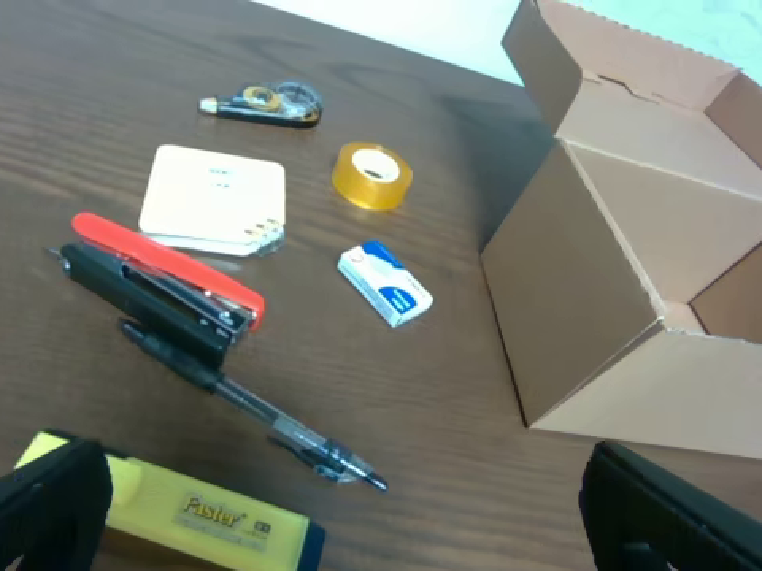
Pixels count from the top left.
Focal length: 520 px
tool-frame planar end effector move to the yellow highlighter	Left 0.061 m, then down 0.085 m.
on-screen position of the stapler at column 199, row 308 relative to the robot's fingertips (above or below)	Above.
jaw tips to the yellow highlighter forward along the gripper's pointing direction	0.063 m.
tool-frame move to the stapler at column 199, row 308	Left 0.067 m, then down 0.045 m, then forward 0.143 m.
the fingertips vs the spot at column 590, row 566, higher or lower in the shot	Higher.
